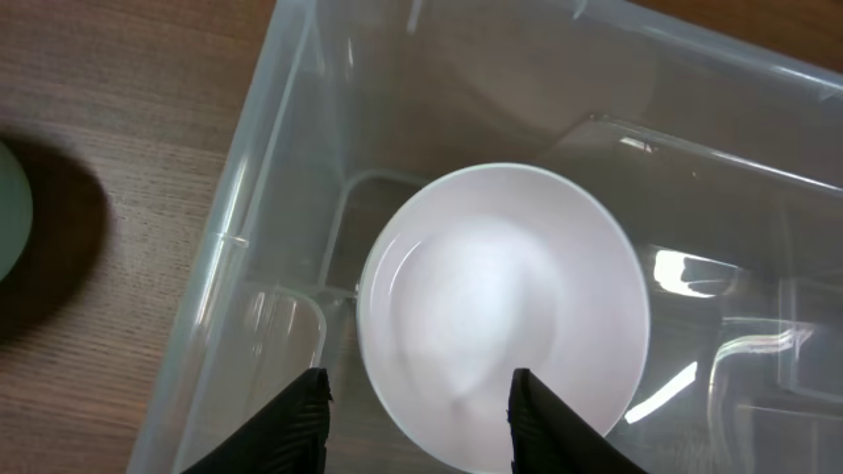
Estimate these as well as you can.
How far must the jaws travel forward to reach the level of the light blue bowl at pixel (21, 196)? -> 4.1 in
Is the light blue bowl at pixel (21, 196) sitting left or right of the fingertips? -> left
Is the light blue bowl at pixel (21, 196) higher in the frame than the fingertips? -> yes
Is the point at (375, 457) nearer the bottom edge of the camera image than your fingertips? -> yes
